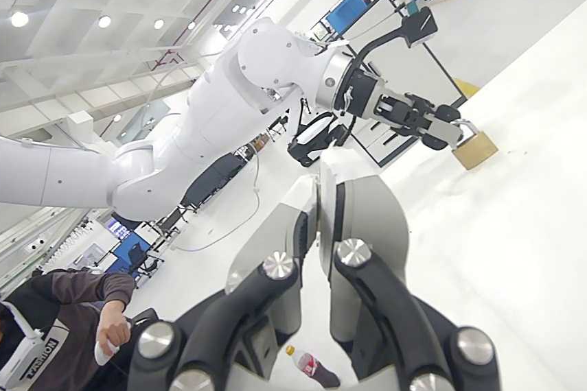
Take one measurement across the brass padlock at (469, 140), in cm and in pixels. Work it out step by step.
True size ≈ 4.0 cm
Opposite edges: (454, 154), (480, 131)
Size in pixels = √((480 - 454)² + (154 - 131)²) = 35 px
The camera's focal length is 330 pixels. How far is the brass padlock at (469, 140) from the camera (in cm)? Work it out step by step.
Depth = focal length × true size / size in pixels = 330 × 4.0 / 35 = 37.7 cm
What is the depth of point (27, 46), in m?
4.104
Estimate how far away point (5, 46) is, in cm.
383.3
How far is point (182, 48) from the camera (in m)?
6.431
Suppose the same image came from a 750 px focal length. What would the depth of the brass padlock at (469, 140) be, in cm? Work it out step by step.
Depth = focal length × true size / size in pixels = 750 × 4.0 / 35 = 85.7 cm
